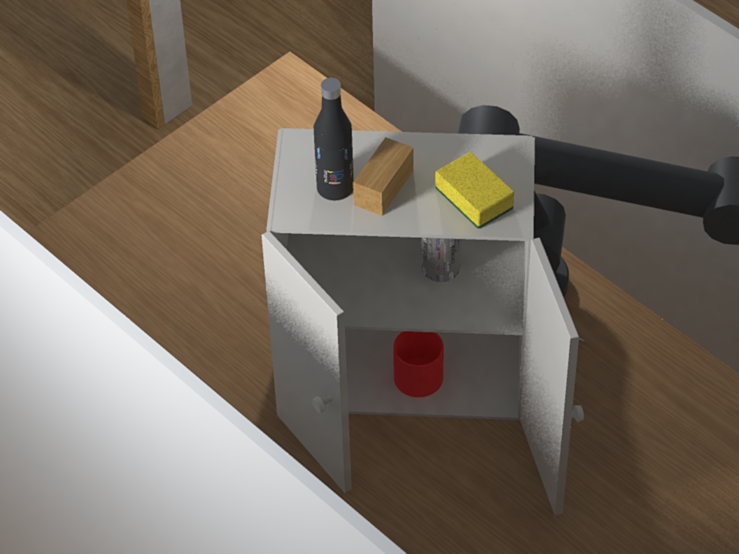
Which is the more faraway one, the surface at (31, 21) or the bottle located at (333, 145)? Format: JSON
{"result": "surface at (31, 21)"}

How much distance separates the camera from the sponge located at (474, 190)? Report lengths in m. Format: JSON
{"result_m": 3.40}

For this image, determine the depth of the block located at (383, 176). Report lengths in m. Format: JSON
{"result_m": 3.40}

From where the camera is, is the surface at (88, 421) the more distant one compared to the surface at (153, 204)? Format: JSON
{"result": false}

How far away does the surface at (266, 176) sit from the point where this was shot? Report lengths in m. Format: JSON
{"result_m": 4.13}

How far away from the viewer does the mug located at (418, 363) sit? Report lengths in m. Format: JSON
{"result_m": 3.82}

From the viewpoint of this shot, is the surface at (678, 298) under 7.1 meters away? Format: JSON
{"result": true}

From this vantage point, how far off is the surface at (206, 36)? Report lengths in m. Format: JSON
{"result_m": 5.37}

